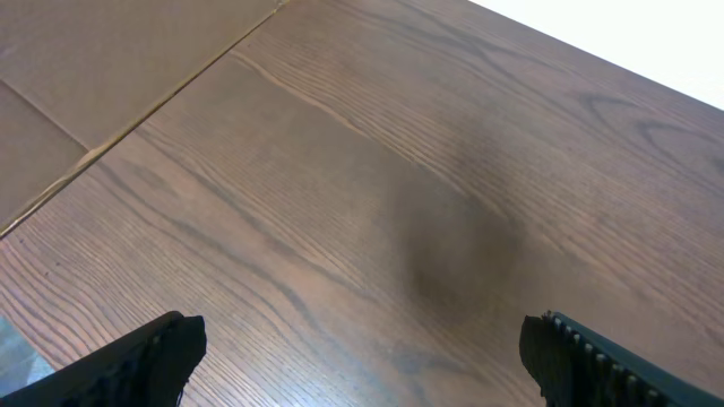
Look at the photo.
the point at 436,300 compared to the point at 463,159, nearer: The point at 436,300.
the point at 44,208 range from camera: 0.482 m.
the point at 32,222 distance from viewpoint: 0.473 m.
